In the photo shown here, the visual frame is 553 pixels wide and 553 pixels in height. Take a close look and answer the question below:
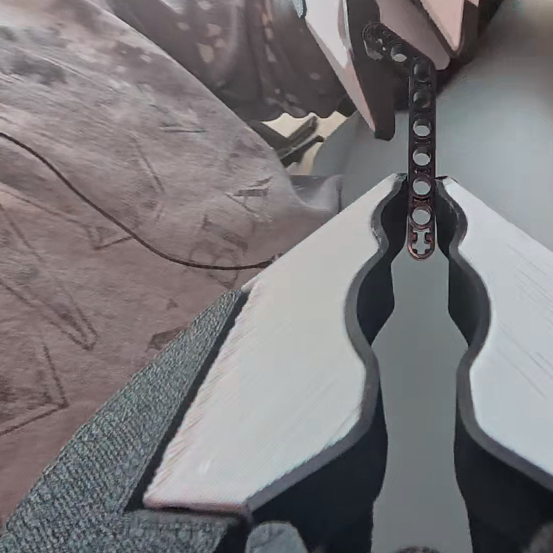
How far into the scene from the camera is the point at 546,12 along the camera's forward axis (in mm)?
255

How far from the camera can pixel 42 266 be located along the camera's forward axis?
0.946 feet

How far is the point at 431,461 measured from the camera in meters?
0.203

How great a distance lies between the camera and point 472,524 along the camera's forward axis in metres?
0.171

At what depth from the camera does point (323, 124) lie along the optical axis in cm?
54.9
